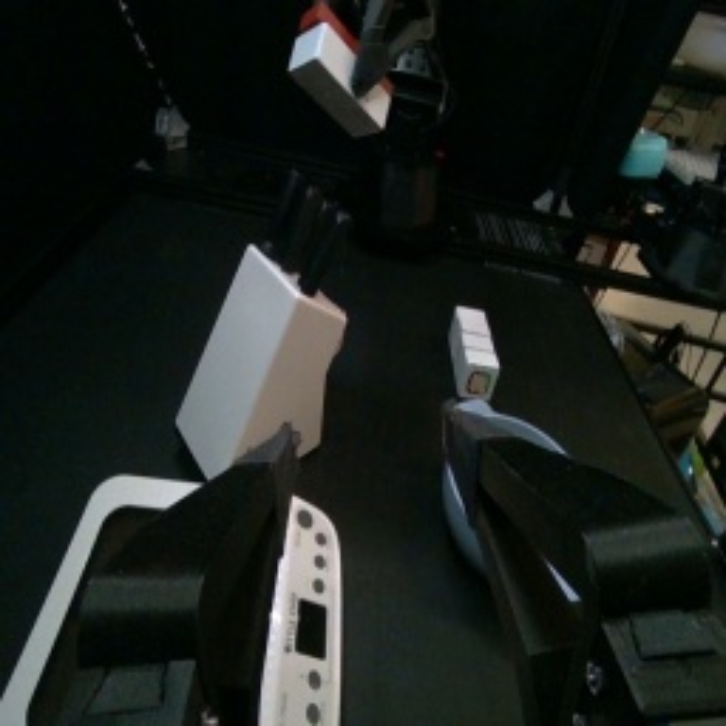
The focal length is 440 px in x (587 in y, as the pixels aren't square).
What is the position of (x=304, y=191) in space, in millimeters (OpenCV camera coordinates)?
(-38, -98, 330)

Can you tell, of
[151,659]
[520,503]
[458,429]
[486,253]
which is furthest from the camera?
[486,253]

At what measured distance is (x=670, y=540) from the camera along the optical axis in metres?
0.07

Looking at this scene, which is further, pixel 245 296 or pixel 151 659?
pixel 245 296

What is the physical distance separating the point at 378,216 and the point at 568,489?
66.7 cm

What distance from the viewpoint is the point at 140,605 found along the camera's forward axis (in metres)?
0.07

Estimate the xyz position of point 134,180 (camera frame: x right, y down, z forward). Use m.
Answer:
(-0.363, -0.230, 0.720)

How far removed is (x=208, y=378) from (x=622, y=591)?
332 mm

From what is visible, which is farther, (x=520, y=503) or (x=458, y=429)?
(x=458, y=429)

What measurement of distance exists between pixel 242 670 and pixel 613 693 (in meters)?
0.07

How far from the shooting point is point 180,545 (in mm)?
81

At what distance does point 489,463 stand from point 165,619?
0.253 feet

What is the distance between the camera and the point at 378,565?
0.35 m

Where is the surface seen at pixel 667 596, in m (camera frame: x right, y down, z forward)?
(0.051, 0.028, 0.071)

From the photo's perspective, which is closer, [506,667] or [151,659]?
[151,659]

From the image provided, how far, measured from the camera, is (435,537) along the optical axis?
1.250 feet

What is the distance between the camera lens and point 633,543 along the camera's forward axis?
7.3cm

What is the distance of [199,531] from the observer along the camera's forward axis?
0.279 feet

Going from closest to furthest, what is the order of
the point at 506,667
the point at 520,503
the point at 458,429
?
the point at 520,503 < the point at 458,429 < the point at 506,667

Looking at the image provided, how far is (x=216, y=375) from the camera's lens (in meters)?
0.35

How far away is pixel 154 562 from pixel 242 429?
26.7 cm

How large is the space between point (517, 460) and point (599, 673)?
3.7 centimetres

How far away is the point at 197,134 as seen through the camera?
0.87 meters
